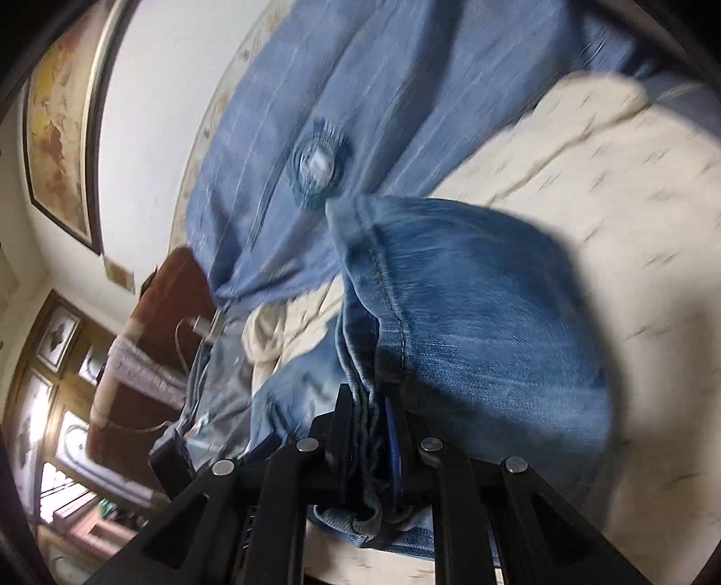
Please tell me the depth of pixel column 275, row 419 as seen from the camera. Roughly is fine. Answer: 33 centimetres.
Of pixel column 243, row 375 and pixel column 445, row 347, is the latter farther from the camera? Reply YES or NO. Answer: NO.
Who's closer to the camera, pixel column 364, row 127 or pixel column 226, row 132? Answer: Pixel column 364, row 127.
From where this photo was taken, how far away is pixel column 229, row 119? Roughly is fine. Answer: 42 centimetres.
What's the range from the camera to pixel column 279, row 349? Roughly is fine. Answer: 56 centimetres.
Not the pixel distance, the real one: how far is pixel column 226, row 132 from pixel column 243, row 375? Roughly is fine. Answer: 53 centimetres.
